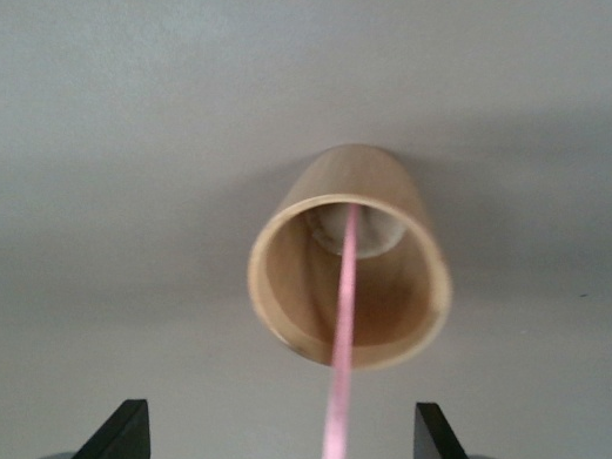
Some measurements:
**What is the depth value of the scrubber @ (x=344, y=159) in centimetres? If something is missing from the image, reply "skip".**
skip

**Tell me the distance from the camera to the point at (x=322, y=88). (in centimetres)**
27.8

**I'd like the distance from the camera to the point at (x=37, y=255). (in centimetres)**
34.1

